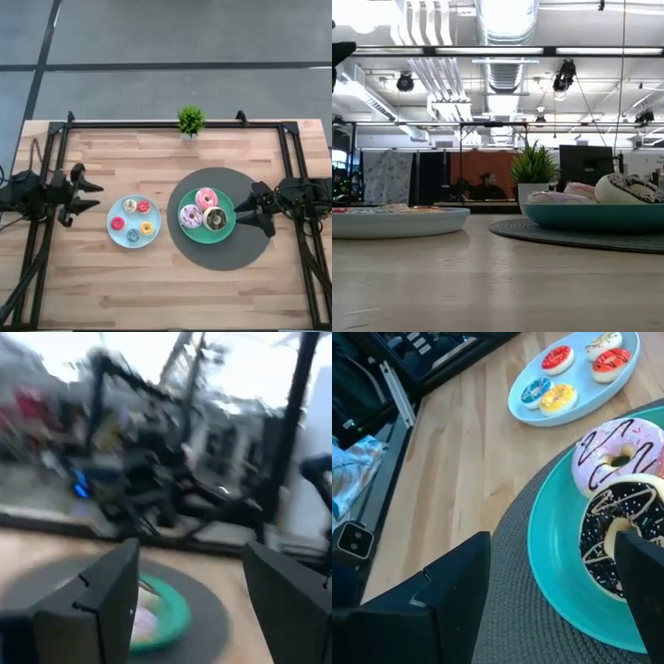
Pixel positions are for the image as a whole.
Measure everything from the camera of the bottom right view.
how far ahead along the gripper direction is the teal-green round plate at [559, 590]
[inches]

3.5 inches more.

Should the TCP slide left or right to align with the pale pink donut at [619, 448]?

For the pale pink donut at [619, 448], it's right.

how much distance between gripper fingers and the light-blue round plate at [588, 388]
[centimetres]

About 31.2 centimetres.

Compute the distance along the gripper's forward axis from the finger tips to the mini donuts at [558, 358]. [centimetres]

Roughly 37.7 centimetres.

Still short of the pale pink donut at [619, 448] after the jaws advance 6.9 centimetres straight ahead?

Yep

